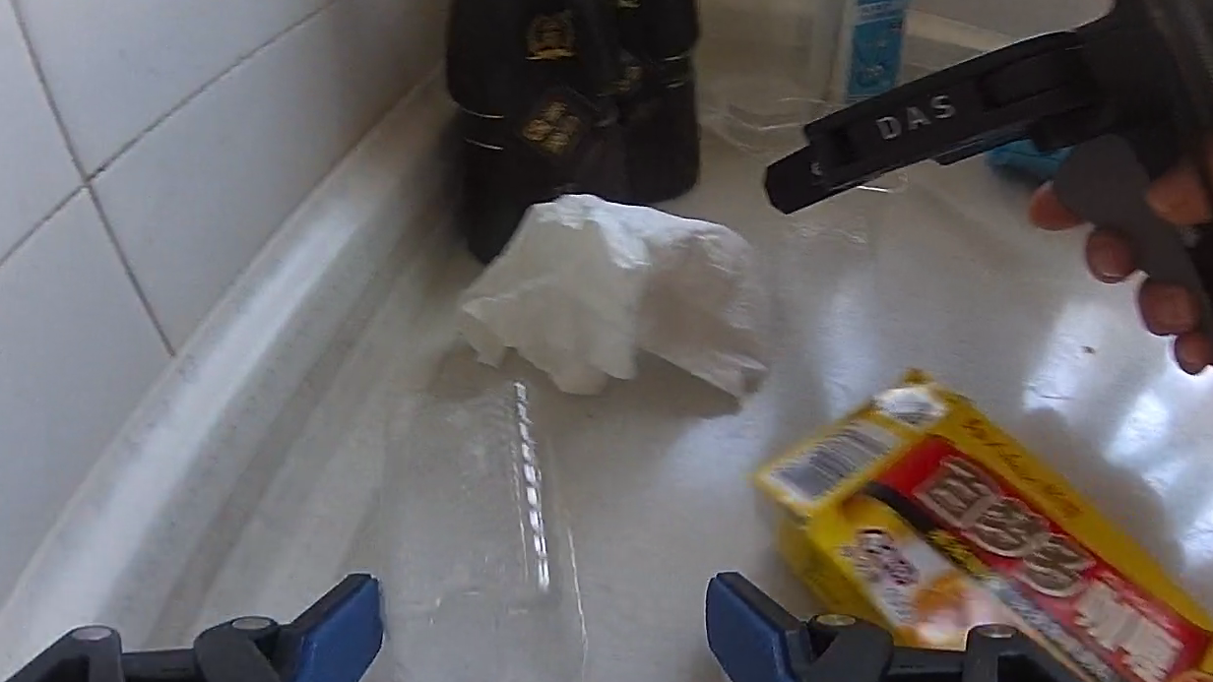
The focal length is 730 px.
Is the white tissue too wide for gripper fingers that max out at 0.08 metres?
No.
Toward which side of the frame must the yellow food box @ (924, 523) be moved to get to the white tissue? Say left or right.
Left.
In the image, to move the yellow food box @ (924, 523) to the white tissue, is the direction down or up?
Up.
